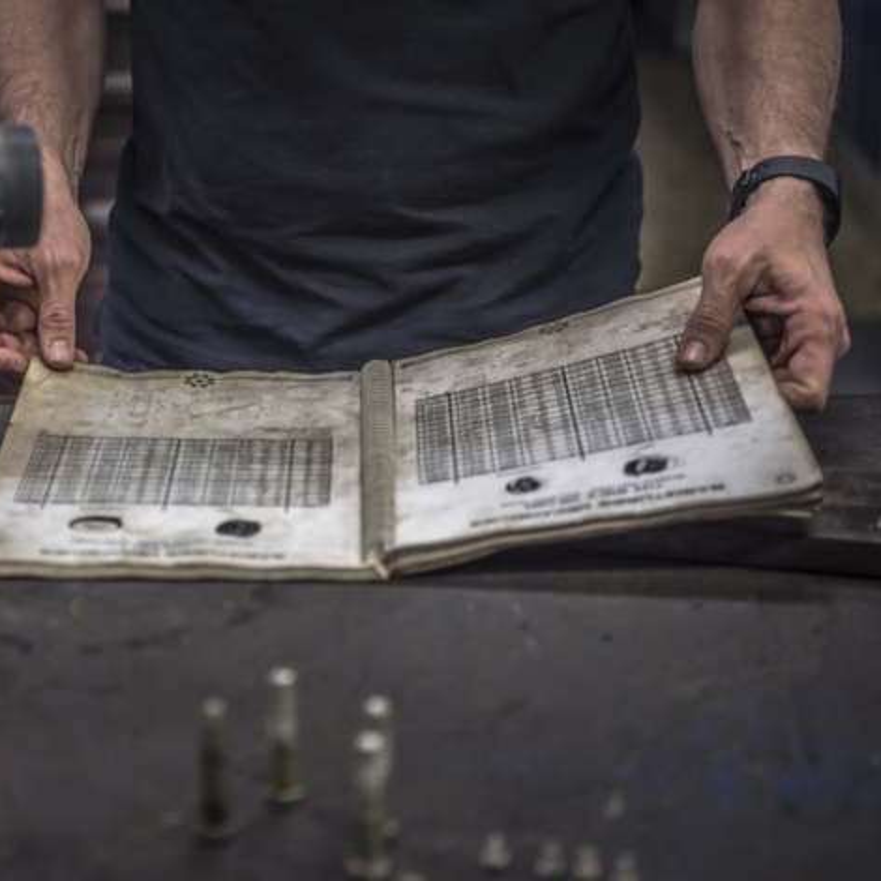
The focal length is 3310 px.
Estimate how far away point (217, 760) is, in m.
1.579
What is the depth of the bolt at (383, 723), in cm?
159.9
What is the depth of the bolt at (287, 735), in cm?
159.9
